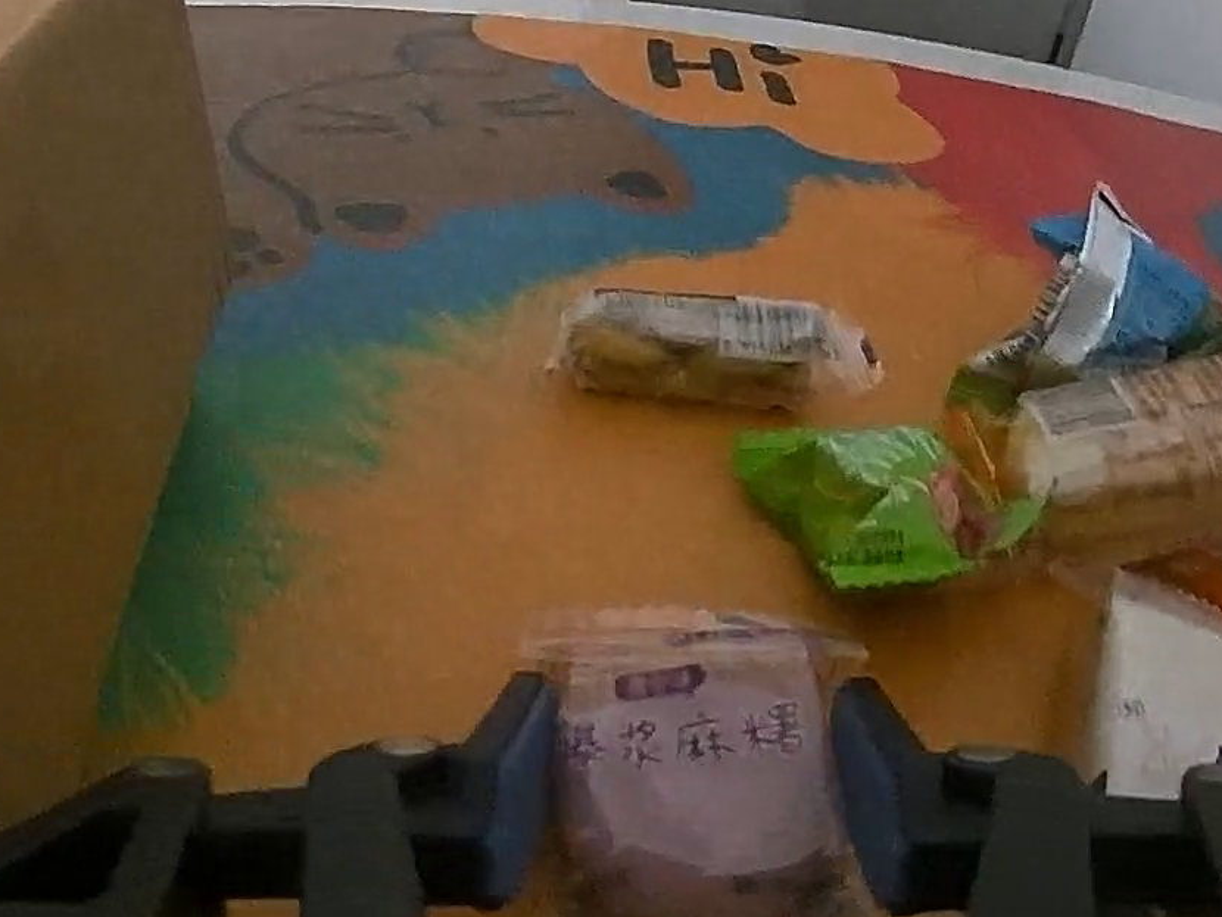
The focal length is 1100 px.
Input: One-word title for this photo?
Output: Snacks
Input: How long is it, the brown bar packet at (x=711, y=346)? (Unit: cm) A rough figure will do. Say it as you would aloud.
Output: seven centimetres
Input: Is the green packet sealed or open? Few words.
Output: It looks sealed
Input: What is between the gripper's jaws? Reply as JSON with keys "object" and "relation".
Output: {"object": "purple packet", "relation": "between the gripper jaws"}
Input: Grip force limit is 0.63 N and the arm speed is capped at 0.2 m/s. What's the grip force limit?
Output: The grip force limit is 0.63 N.
